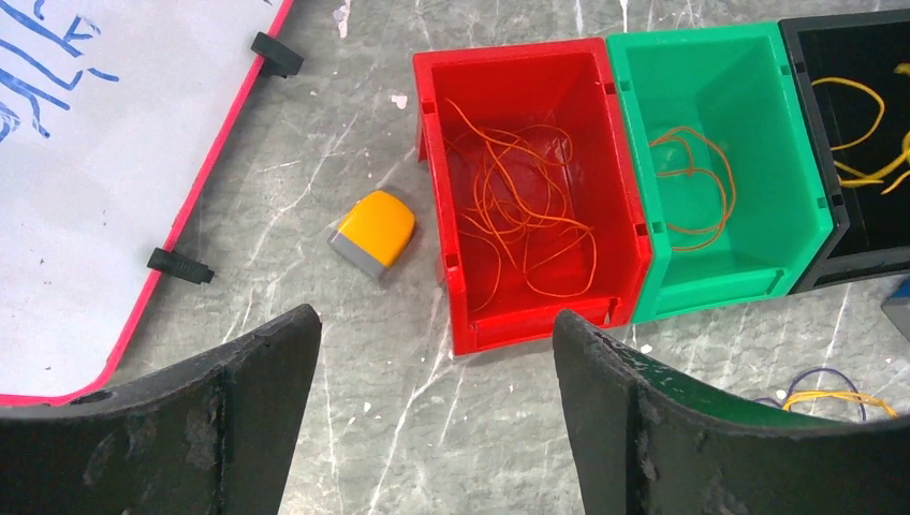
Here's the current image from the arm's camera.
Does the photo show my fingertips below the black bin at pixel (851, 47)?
Yep.
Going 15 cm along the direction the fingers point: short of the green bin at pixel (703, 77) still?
yep
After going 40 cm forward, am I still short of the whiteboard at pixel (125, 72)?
nope
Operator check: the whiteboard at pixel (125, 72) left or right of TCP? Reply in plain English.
For the whiteboard at pixel (125, 72), it's left.
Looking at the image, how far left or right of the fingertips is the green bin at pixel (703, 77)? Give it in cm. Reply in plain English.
About 18.9 cm to the right, I think.
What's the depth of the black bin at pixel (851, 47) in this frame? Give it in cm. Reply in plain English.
That's 32.7 cm.
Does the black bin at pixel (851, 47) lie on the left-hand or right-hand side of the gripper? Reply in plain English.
I'm going with right.
